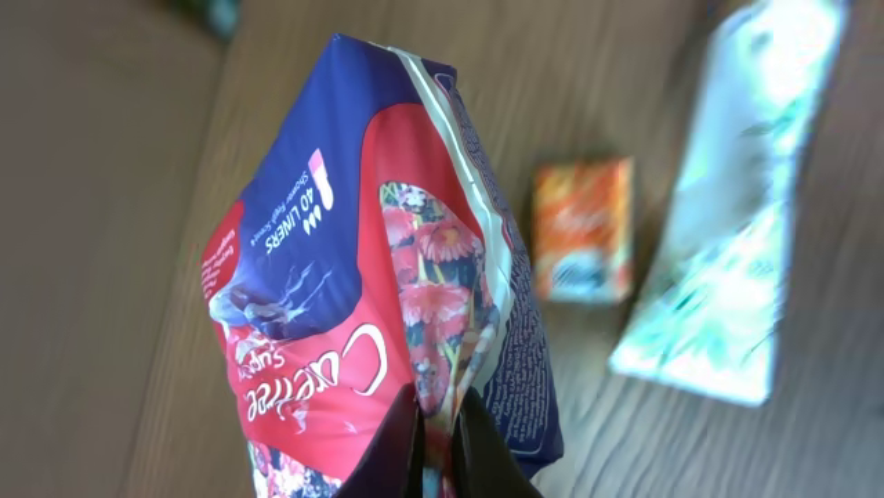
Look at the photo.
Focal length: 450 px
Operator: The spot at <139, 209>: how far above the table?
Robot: 39 millimeters
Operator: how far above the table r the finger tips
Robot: 190 millimeters
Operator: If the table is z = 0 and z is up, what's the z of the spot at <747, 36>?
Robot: 26 millimeters
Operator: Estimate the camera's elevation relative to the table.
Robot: 278 millimeters
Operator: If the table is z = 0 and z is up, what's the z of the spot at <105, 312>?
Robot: 46 millimeters
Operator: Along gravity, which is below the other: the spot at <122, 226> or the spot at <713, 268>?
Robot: the spot at <713, 268>
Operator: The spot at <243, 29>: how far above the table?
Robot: 0 millimeters
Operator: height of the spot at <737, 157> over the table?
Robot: 21 millimeters
